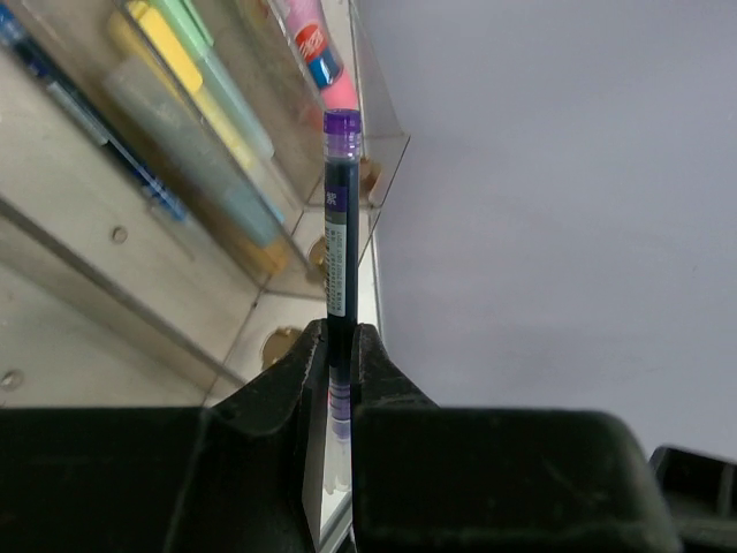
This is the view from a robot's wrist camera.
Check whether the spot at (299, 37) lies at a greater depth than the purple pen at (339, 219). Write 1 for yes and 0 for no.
1
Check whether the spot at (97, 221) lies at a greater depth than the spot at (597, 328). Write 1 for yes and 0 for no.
0
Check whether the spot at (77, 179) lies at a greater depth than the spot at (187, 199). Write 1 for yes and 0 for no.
0
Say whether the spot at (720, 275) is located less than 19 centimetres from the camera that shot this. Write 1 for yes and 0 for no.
0
